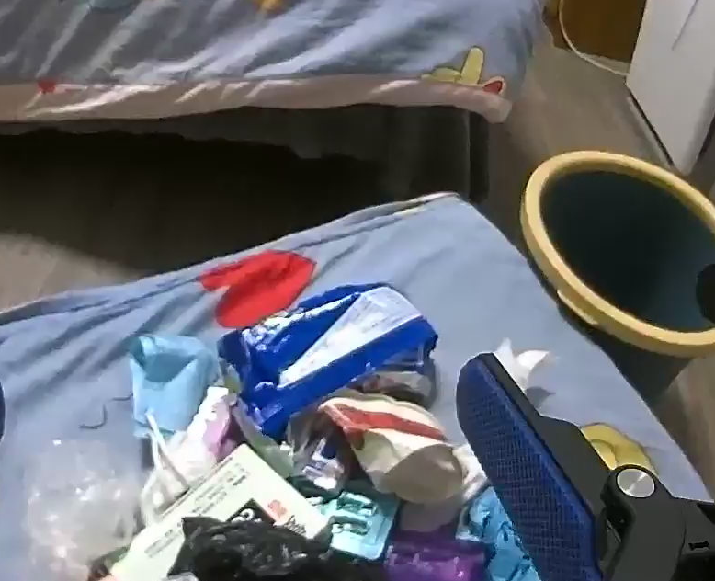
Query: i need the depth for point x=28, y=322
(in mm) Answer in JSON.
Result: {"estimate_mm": 371}
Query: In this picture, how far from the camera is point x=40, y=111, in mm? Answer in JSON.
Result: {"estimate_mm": 637}
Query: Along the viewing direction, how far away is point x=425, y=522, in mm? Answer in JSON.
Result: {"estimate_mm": 313}
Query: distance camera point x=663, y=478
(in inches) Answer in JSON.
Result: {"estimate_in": 14}
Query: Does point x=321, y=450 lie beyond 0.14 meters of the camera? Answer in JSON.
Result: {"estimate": true}
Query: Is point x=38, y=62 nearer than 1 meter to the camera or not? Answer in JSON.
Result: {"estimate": true}
